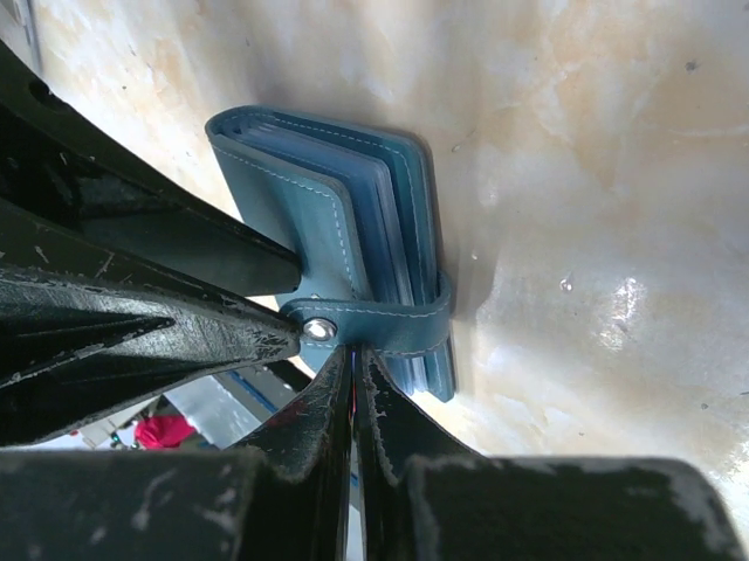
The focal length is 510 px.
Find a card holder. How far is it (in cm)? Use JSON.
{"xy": [328, 178], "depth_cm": 12.0}
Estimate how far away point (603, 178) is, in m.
0.096
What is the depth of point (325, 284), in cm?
14.8
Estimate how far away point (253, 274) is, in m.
0.153
